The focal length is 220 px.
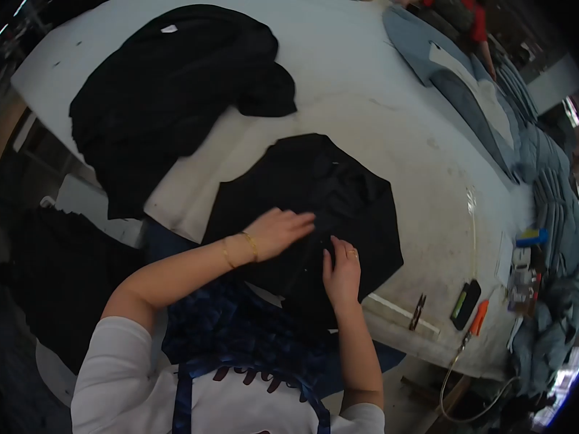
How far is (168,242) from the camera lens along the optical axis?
50.7cm

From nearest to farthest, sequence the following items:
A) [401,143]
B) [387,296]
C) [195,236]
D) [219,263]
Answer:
[219,263] < [195,236] < [387,296] < [401,143]

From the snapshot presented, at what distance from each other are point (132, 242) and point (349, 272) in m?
0.545

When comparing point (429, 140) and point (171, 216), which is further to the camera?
point (429, 140)

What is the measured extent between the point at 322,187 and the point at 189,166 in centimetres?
30.2

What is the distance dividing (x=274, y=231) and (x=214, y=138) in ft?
0.877

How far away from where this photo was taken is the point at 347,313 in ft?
1.188

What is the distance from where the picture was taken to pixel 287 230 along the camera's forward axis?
389 mm

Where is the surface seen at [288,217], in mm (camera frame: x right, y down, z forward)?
(-2, 1, 406)

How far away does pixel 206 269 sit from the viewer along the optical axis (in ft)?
1.076

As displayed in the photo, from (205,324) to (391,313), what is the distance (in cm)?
43.7

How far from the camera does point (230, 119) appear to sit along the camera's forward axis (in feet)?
1.594

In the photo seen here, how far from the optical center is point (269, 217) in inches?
15.97

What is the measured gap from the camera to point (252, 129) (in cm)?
49.0

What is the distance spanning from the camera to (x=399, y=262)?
0.471 metres

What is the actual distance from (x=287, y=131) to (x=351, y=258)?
32.7cm

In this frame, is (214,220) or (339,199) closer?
(214,220)

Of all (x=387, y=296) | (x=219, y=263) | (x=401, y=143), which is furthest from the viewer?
(x=401, y=143)

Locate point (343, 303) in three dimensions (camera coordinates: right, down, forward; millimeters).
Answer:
(98, 154, 371)

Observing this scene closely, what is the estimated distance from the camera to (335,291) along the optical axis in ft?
1.251

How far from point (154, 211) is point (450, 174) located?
0.880 meters

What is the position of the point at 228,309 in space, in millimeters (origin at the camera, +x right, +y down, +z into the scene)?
(-141, 217, 477)

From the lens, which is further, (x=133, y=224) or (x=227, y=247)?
(x=133, y=224)
